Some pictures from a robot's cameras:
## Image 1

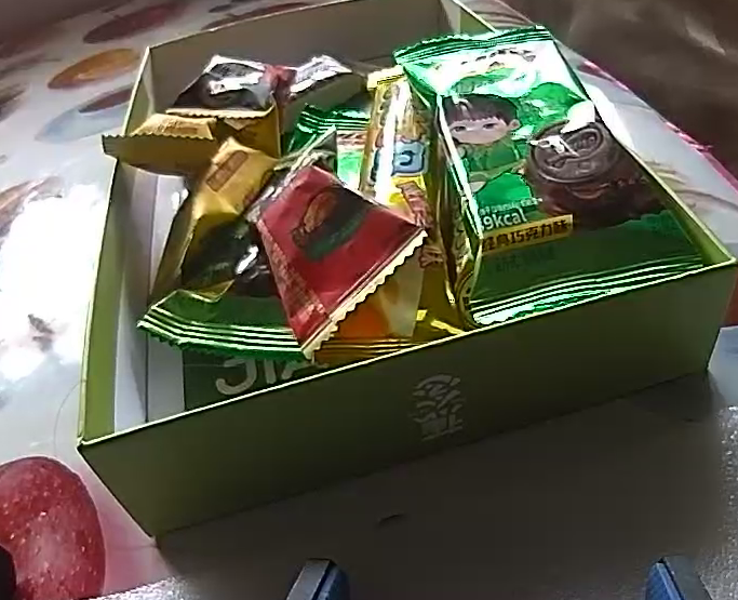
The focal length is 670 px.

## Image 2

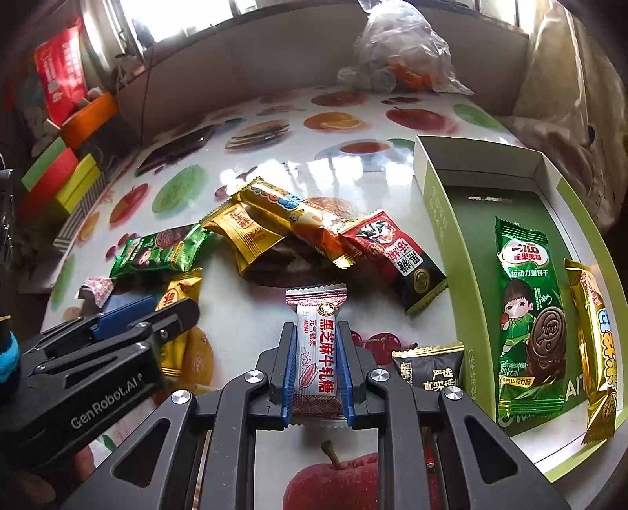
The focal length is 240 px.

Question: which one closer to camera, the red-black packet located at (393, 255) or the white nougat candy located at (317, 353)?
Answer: the white nougat candy

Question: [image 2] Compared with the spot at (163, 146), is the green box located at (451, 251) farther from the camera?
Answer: no

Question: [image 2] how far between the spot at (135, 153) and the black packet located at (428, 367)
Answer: about 71.0 cm

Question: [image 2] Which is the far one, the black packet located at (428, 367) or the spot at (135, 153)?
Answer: the spot at (135, 153)

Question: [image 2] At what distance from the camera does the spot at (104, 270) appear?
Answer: about 20.9 cm

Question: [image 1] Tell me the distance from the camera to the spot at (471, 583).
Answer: about 12.3 cm

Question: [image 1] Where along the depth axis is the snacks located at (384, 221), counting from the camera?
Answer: about 15.5 cm

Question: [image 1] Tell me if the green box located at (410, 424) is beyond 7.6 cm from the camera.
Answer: yes

